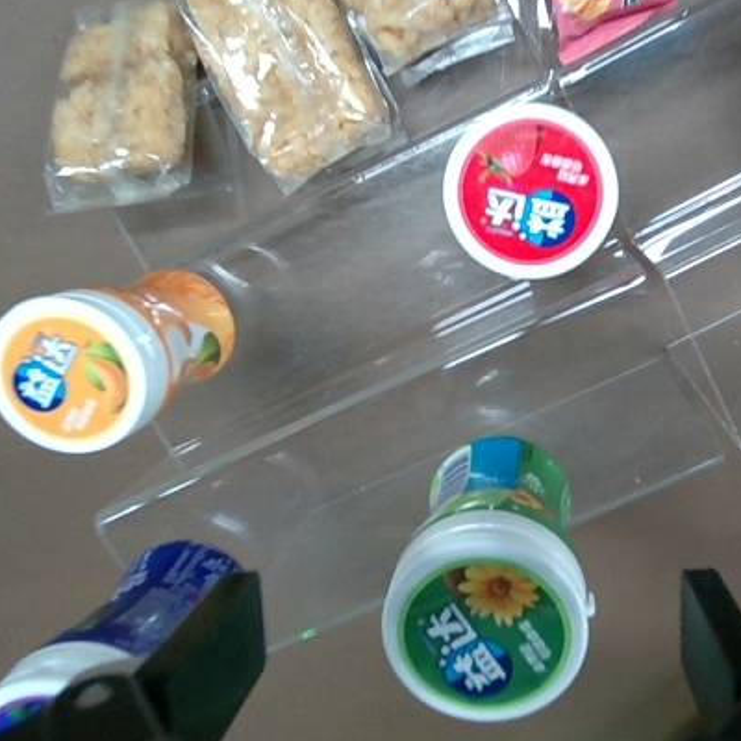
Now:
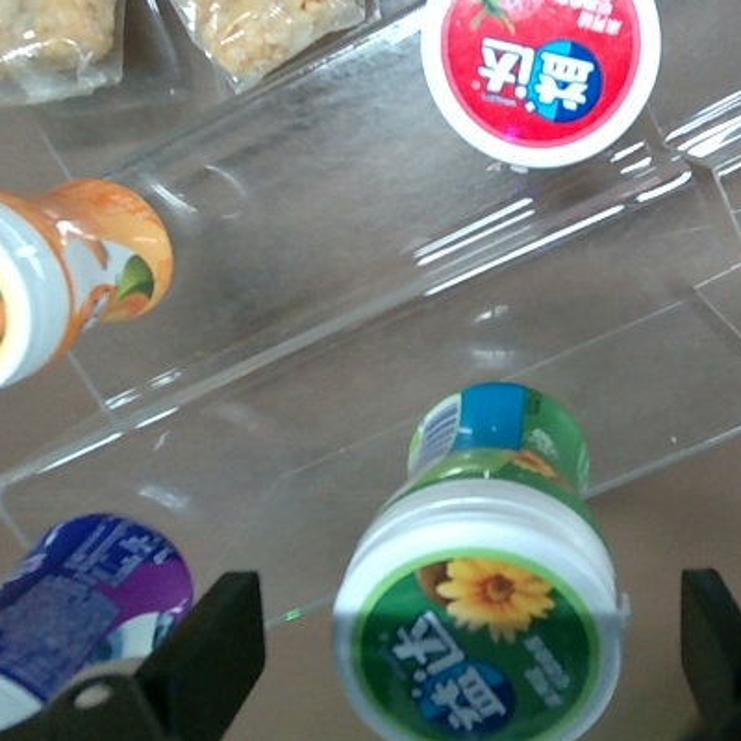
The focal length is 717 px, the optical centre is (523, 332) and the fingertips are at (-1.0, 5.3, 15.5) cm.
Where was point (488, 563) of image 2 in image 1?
[493, 568]
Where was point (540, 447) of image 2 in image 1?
[531, 487]
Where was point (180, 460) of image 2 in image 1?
[246, 496]
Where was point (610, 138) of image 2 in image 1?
[582, 257]
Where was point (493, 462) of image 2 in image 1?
[496, 498]
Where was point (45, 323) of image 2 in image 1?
[154, 391]
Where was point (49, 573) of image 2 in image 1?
[152, 586]
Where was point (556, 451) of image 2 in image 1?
[544, 490]
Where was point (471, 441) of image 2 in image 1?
[480, 483]
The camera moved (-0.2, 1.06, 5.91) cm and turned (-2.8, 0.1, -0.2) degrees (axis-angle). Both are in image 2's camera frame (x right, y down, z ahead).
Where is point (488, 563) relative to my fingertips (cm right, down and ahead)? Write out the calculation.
In image 1: (493, 568)
Lens distortion: small
Without the rotation = (493, 568) rotated by (2.8, -0.1, 0.2) degrees = (491, 530)
Shift in y = 530 - 563 = -33 px
Pixels from centre = 530 - 332 = 198 px
Depth = (focal length · move down - pixels from centre · move ahead) / shift = (717 · 1.06 - 198 · 5.91) / (-33) = (760.02 - 1170.18) / (-33) = -410.16 / (-33) = 12.4 cm
Right of the camera = (x - centre x) · depth / focal length = (488 - 523) · 12.4 / 717 = -0.6 cm
Down from the camera = (y - centre y) · depth / focal length = (563 - 332) · 12.4 / 717 = 4.0 cm
Offset = (right, down, depth) - fingertips = (-0.6, 4.0, 12.4) - (-1.0, 5.3, 15.5) = (0.4, -1.3, -3.1) cm
Between the fingers? maybe
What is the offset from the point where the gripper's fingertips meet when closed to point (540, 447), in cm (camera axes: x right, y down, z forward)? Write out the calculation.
In image 1: (531, 487)
Lens distortion: small
Without the rotation = (531, 487) rotated by (2.8, -0.1, 0.2) degrees = (529, 451)
Shift in x = 529 - 540 = -11 px
Pixels from centre = 529 - 523 = 6 px
Depth = (focal length · move right - pixels from centre · move ahead) / shift = (717 · (-0.2) - 6 · 5.91) / (-11) = (-143.4 - 35.46) / (-11) = -178.86 / (-11) = 16.3 cm
Right of the camera = (x - centre x) · depth / focal length = (540 - 523) · 16.3 / 717 = 0.4 cm
Down from the camera = (y - centre y) · depth / focal length = (447 - 332) · 16.3 / 717 = 2.6 cm
Offset = (right, down, depth) - fingertips = (0.4, 2.6, 16.3) - (-1.0, 5.3, 15.5) = (1.4, -2.7, 0.8) cm
Between the fingers? no
